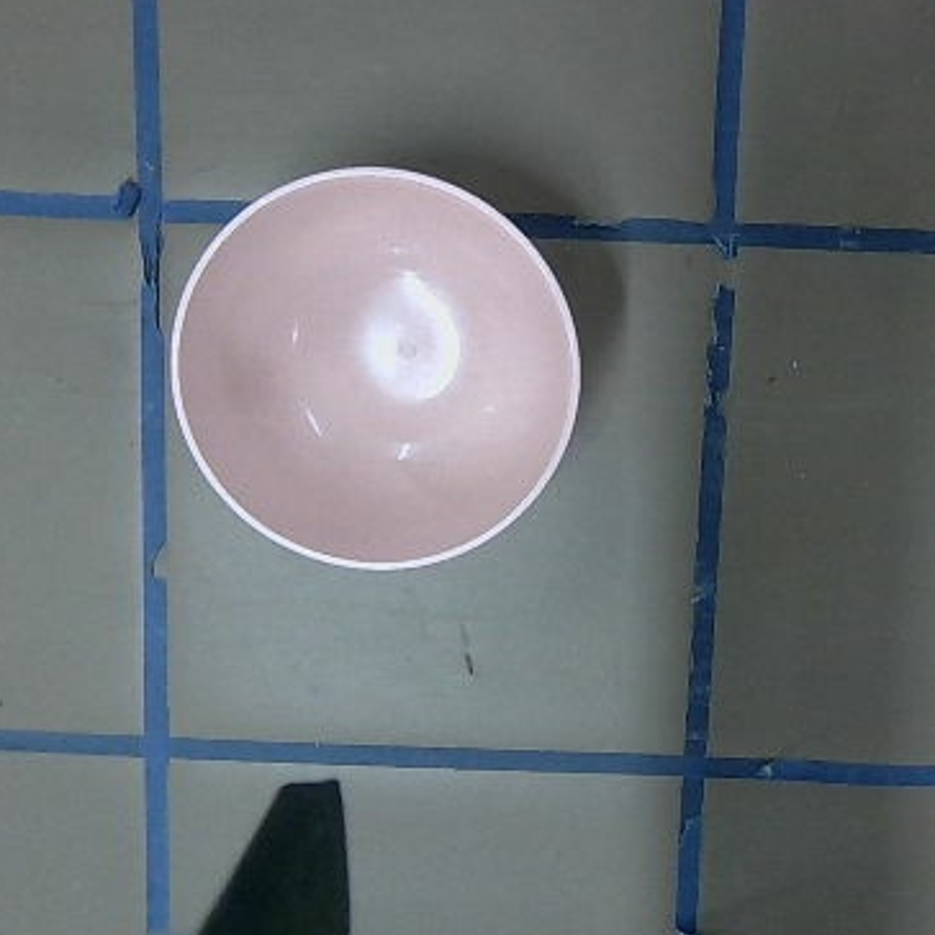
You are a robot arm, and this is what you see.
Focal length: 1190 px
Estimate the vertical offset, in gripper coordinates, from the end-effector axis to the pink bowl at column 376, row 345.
37 mm up.
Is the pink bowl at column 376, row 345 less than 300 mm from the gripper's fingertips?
No.
